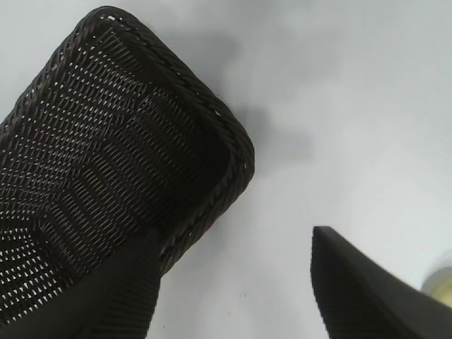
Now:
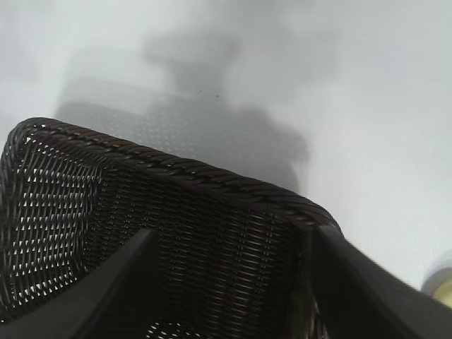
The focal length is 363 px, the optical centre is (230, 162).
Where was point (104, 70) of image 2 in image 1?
hidden
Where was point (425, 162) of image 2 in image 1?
[413, 162]
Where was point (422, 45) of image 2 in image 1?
[411, 43]
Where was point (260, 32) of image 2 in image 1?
[248, 30]
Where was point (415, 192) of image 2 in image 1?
[403, 192]
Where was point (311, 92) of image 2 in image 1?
[299, 90]
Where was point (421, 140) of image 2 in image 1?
[410, 139]
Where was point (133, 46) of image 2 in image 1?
hidden
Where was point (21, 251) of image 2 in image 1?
out of view
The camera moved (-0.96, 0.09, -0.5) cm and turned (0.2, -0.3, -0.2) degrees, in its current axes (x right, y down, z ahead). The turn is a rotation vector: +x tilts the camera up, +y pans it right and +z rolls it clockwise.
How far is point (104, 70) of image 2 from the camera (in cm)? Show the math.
In image 1: hidden, so can't triangulate
Estimated depth ~ 38.9 cm
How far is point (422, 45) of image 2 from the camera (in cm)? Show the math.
In image 1: (411, 43)
Lens distortion: small
Without the rotation = (411, 43) rotated by (-0.2, 0.3, 0.2) degrees = (414, 45)
Shift in x = 414 - 422 = -8 px, too small to triangulate
Estimated depth ~ 30.2 cm
